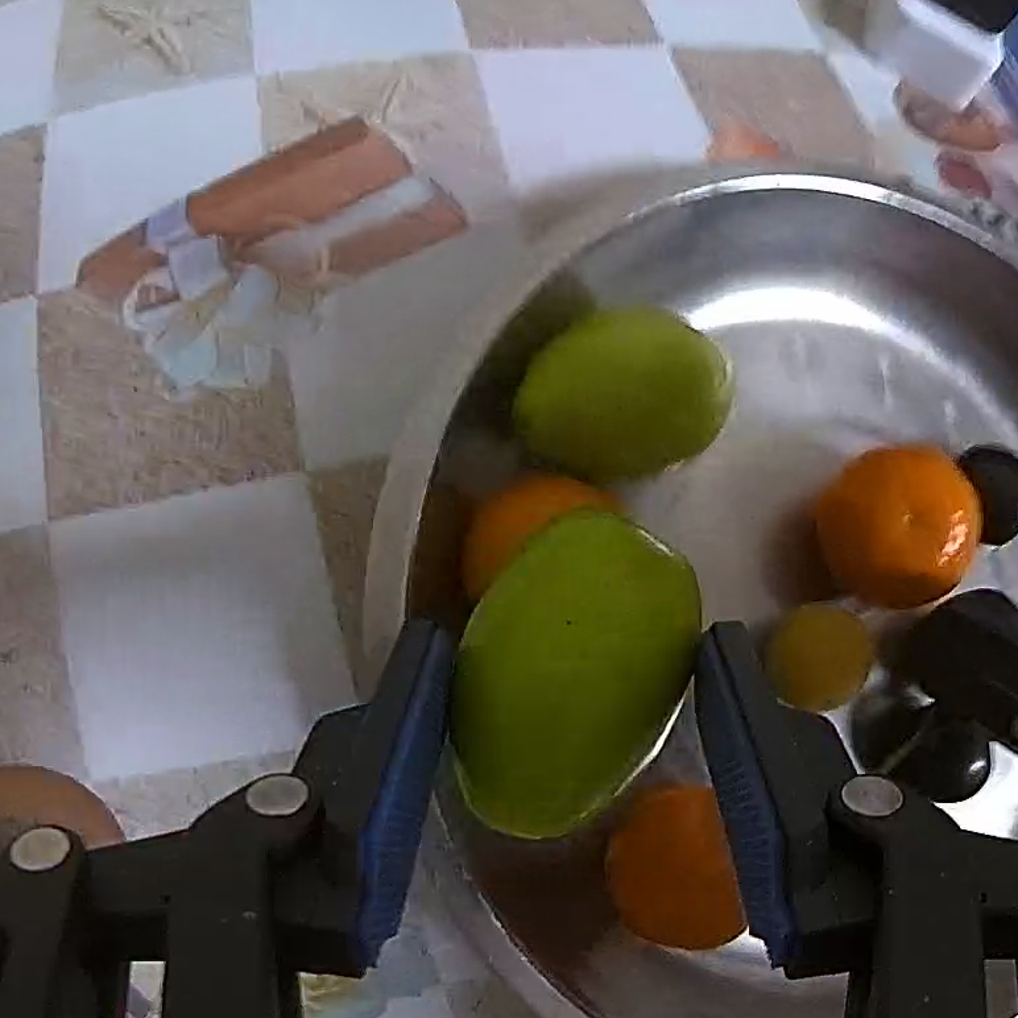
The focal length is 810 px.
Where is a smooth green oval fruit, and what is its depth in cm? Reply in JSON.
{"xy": [574, 663], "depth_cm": 11.0}
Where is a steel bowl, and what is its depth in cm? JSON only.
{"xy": [867, 318], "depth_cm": 21.9}
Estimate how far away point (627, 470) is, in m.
0.169
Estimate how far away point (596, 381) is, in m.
0.164
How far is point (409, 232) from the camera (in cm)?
20.4
